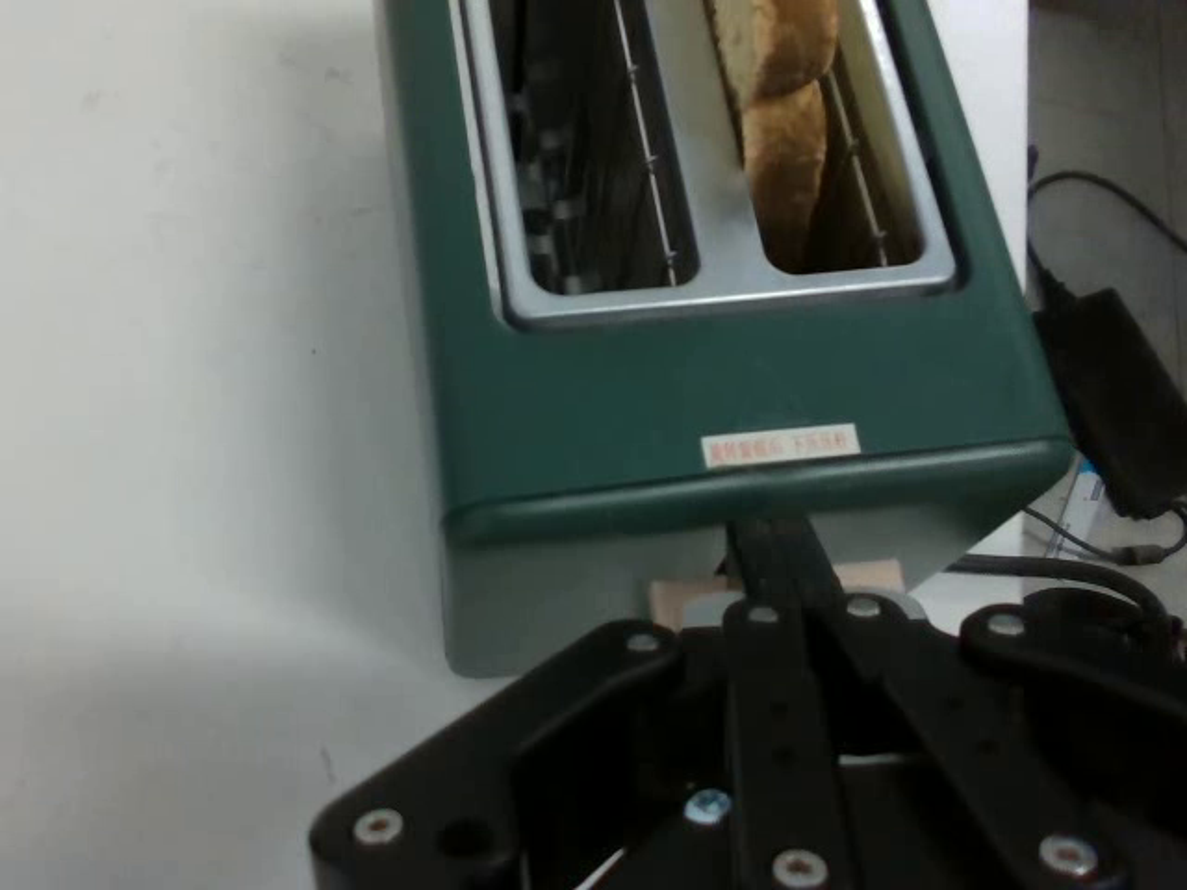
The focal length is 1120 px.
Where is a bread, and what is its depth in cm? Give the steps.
Pixel: (785, 130)
Edge pixels: (748, 177), (820, 177)
Apparent span = 820 − 748 = 72 px
Actual span ≈ 1.5 cm
Depth = focal length × actual span / apparent span = 1120 × 1.5 / 72 = 23.3 cm
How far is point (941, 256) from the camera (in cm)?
23.0
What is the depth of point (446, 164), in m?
0.23
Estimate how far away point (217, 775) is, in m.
0.33
